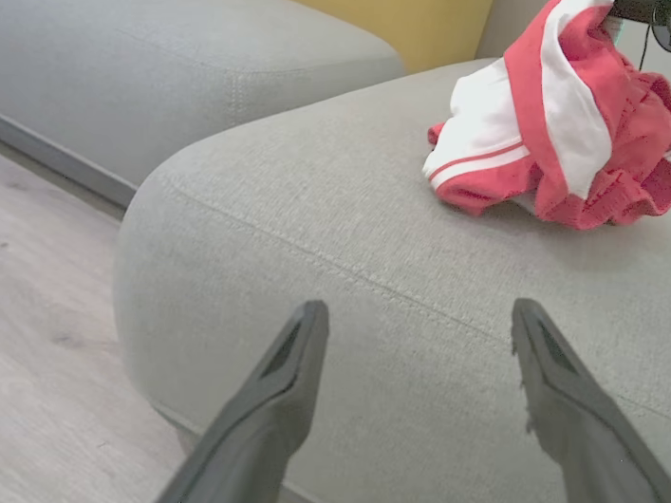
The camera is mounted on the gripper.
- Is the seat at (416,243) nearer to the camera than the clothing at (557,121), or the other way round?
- The clothing
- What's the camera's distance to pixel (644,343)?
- Around 27.8 cm
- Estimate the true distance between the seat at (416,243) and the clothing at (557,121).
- Around 12.8 cm
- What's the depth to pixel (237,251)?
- Around 35.6 cm
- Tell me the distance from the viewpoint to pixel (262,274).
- Around 34.6 cm
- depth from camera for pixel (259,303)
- Around 34.9 cm
